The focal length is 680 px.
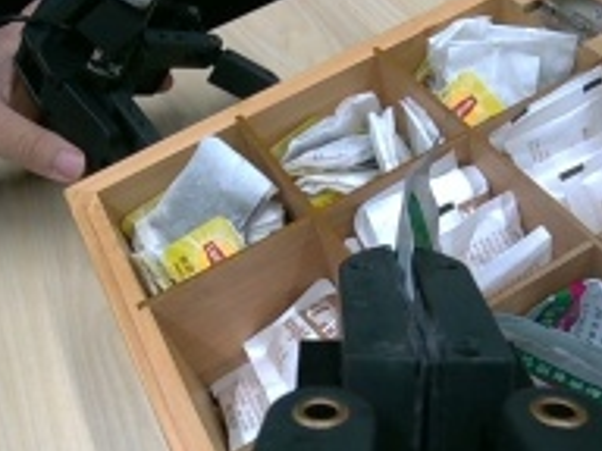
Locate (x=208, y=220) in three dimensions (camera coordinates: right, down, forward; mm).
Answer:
(-36, -2, 275)

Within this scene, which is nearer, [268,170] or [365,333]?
[365,333]

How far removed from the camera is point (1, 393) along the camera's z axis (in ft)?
1.056

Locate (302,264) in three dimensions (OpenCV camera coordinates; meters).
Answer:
(0.001, 0.015, 0.266)

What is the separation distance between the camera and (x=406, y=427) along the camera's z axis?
79 mm

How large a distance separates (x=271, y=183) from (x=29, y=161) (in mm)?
135

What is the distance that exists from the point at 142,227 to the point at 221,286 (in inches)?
2.41

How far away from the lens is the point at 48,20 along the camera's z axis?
1.058 ft

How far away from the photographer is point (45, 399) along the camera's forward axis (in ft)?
1.030

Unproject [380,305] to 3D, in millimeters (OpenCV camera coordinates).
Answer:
(11, 11, 91)

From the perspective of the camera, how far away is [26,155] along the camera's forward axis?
1.095ft

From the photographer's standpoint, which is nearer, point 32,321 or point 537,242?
point 537,242

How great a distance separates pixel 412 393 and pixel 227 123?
234mm

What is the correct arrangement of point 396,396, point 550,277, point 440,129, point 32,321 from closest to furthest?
point 396,396
point 550,277
point 440,129
point 32,321

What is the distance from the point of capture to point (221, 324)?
26.6cm

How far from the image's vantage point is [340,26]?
18.23 inches

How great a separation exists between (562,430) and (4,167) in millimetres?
430

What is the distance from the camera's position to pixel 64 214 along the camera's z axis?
1.298 feet

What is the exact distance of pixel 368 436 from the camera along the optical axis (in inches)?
2.58

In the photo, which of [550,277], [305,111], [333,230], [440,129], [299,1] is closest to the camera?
[550,277]

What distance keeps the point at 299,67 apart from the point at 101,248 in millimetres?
223

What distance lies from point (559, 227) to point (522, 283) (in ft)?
0.103

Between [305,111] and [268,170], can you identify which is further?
[305,111]
